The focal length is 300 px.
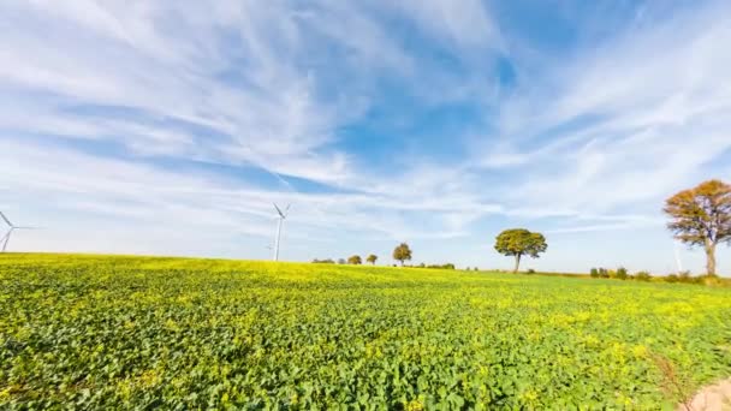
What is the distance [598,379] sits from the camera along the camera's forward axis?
9.38 m

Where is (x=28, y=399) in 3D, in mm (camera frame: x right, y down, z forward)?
(-8290, 4773, 7344)

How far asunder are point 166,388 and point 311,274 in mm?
39835

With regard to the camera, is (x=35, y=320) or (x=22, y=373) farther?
(x=35, y=320)

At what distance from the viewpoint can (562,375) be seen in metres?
9.48

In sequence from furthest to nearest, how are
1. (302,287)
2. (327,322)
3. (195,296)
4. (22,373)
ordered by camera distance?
(302,287)
(195,296)
(327,322)
(22,373)

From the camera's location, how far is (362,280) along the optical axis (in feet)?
144

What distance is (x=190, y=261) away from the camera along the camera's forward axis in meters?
54.6

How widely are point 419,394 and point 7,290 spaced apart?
29.1m

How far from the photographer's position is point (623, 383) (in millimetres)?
9109

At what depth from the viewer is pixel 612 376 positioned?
9.62m

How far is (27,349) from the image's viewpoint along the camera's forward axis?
10.4 metres

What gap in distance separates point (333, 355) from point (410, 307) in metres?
12.7

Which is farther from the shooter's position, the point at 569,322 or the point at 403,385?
the point at 569,322

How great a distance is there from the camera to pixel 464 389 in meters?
8.13

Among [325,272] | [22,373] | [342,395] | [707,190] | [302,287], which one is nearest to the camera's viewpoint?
[342,395]

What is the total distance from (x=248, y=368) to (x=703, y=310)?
117 ft

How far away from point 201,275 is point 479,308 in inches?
1249

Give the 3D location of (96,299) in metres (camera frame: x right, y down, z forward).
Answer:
(-17.30, 6.08, 19.23)

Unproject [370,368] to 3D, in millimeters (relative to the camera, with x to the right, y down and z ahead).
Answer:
(173, 5218, 9570)

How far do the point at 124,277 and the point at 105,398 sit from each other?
97.9ft

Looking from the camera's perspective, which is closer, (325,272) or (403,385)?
(403,385)

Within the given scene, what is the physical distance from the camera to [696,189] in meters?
66.3
